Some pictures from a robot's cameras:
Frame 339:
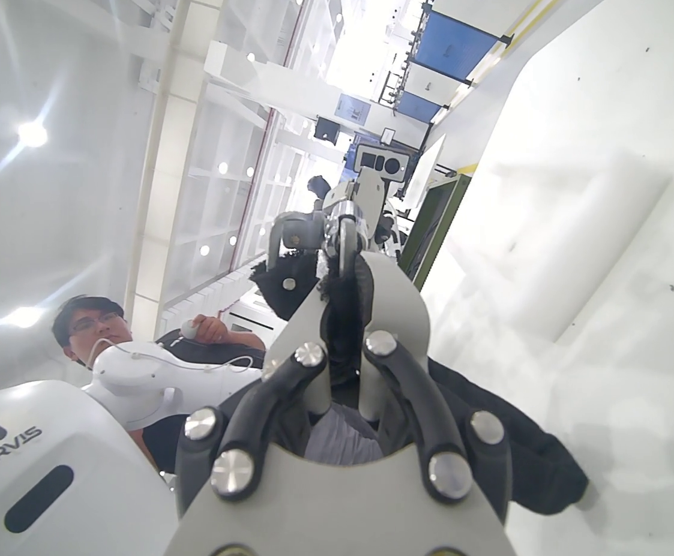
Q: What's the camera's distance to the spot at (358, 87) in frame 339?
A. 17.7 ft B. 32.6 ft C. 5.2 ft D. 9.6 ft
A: A
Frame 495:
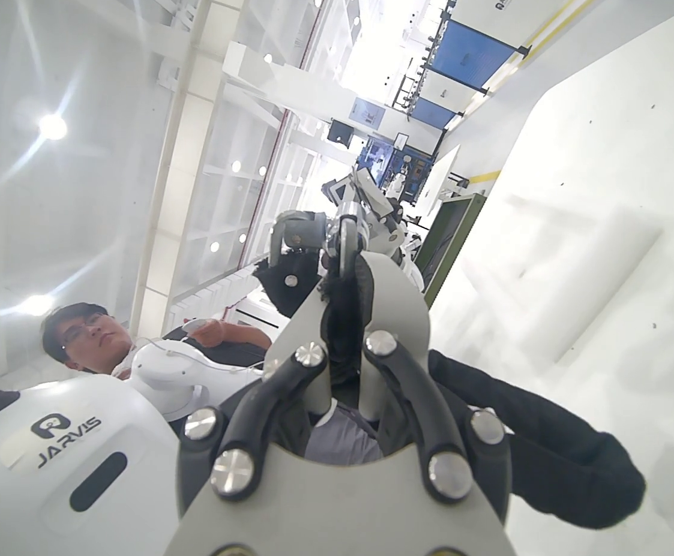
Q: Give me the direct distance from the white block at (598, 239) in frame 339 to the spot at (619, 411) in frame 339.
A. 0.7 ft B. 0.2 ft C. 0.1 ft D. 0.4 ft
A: D
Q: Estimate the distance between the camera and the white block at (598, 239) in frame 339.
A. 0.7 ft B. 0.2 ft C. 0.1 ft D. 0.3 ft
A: A
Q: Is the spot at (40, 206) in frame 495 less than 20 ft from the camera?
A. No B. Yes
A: B
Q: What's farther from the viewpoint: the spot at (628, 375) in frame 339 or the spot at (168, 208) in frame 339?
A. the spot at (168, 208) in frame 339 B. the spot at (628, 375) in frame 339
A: A
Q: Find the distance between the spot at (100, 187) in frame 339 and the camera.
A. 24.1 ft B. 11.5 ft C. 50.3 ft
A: B
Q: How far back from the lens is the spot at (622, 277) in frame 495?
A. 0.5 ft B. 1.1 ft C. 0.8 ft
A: C
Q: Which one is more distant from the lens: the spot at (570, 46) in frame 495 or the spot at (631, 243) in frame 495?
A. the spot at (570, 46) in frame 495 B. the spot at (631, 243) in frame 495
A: A
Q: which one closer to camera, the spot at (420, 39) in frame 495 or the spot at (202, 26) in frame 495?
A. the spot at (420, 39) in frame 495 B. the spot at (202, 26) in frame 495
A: B
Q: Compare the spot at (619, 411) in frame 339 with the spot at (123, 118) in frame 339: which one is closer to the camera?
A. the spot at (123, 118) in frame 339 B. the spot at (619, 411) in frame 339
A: B
